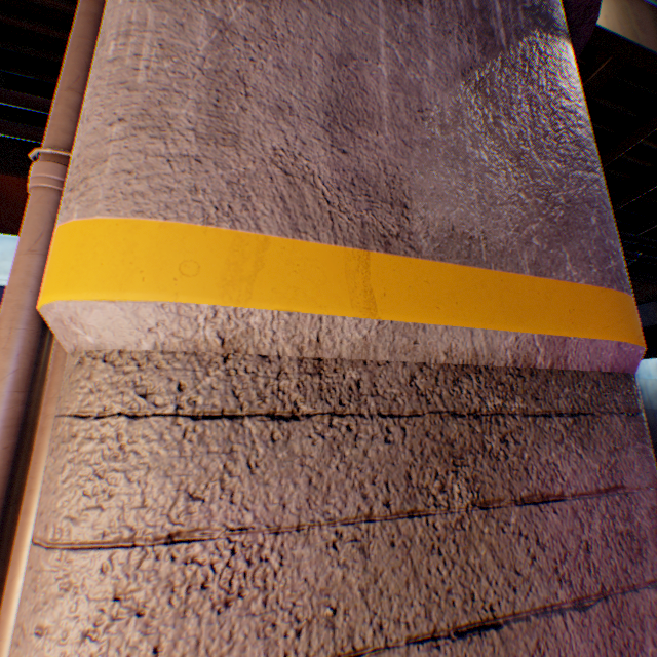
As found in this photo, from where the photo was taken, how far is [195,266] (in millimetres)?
1219

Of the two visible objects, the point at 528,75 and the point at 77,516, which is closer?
the point at 77,516

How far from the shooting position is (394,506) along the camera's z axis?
50.8 inches

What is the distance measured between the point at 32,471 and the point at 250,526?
55.5 inches

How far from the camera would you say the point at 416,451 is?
1373 millimetres

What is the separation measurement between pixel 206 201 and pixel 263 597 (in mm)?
1428

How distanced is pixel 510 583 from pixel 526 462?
0.49 m

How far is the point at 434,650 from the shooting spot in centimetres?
121

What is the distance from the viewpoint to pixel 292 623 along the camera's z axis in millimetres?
1092

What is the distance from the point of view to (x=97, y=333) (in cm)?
115

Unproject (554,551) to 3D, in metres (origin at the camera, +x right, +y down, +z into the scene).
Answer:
(1.01, 0.99, 1.46)

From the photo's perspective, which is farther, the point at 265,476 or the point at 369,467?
the point at 369,467

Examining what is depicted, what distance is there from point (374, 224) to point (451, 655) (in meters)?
1.74

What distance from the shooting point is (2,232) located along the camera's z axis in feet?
21.1

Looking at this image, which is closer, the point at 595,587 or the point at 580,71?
the point at 595,587

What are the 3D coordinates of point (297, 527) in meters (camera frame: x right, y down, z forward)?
(-0.11, 0.71, 1.17)

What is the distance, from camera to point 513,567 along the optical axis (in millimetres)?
1384

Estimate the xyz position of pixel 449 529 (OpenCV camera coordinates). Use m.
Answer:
(0.49, 0.82, 1.34)

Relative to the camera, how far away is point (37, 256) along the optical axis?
1461 mm

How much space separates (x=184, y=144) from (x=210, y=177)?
6.8 inches

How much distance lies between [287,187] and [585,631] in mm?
2305

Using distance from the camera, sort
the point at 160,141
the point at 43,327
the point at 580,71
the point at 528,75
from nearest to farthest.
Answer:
the point at 160,141 < the point at 43,327 < the point at 528,75 < the point at 580,71

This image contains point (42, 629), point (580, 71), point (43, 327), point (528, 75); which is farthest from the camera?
point (580, 71)
